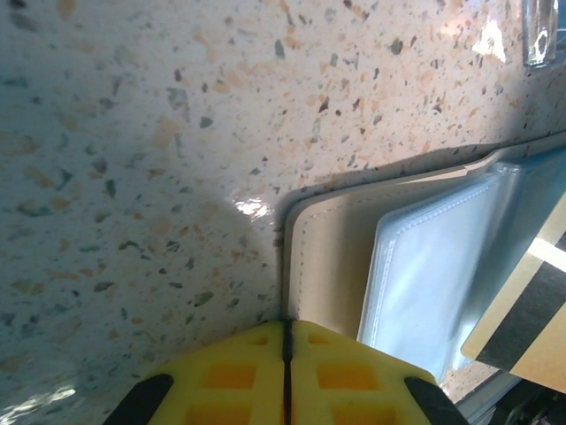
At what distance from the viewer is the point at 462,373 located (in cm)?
19.6

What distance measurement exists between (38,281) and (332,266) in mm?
62

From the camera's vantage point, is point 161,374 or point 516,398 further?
point 516,398

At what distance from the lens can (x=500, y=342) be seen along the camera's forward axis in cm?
12.5

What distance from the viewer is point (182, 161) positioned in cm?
6.1

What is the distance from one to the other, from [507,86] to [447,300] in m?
0.074

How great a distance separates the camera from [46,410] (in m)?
0.065

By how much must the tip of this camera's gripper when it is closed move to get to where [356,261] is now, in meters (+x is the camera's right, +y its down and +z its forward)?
(0.019, -0.021, 0.000)

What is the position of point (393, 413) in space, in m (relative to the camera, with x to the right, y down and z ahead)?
(0.018, 0.032, 0.054)

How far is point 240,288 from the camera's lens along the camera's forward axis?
80 millimetres

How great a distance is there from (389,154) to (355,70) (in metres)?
0.025

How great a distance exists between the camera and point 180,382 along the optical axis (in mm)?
60

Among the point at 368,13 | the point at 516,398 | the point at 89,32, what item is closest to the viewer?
the point at 89,32

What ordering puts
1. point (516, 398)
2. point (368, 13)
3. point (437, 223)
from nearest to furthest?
1. point (368, 13)
2. point (437, 223)
3. point (516, 398)

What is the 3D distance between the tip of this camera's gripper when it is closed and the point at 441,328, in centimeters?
7.1

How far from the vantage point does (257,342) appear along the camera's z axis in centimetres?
7.6

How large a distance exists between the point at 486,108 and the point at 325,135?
0.063 m

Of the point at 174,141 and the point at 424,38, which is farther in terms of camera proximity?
the point at 424,38

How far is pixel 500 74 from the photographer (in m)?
0.103

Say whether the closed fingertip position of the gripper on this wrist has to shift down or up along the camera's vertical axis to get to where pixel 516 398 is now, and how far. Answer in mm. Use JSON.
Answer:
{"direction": "down", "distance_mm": 124}

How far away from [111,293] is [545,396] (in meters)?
0.396

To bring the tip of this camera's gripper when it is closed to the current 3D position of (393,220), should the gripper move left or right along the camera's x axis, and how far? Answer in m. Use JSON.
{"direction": "right", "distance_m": 0.027}

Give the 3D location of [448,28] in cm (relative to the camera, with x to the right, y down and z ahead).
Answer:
(4.1, -4.5, 8.3)

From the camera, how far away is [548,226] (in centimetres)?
10.4

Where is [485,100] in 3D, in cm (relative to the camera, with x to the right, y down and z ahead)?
(6.1, -3.4, 10.3)

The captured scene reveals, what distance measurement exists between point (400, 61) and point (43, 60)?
0.069 metres
